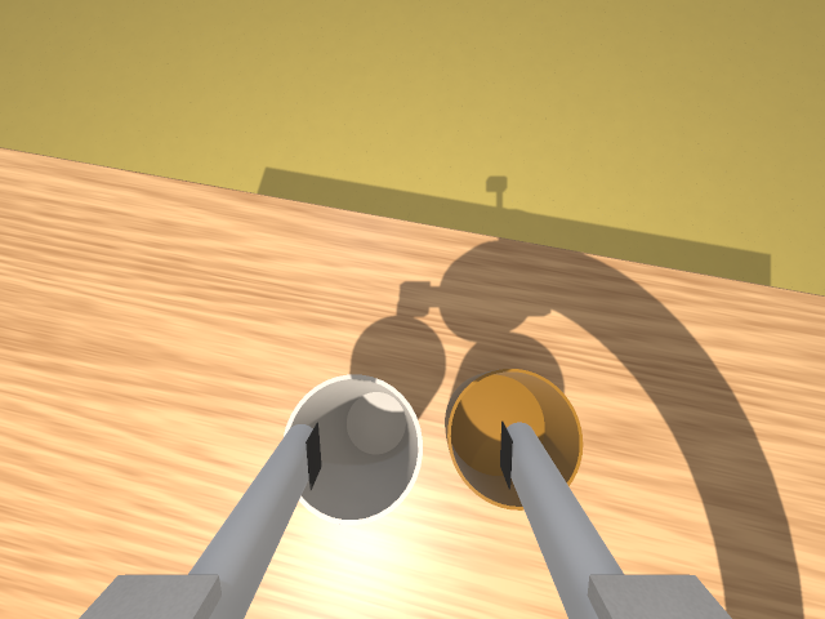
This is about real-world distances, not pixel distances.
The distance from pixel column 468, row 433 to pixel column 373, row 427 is 0.090 m.
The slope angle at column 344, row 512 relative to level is 82°.
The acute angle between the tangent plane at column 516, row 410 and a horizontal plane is 0°.
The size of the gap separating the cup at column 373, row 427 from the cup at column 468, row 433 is 0.023 m.
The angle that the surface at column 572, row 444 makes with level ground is 89°.
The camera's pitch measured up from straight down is 12°.
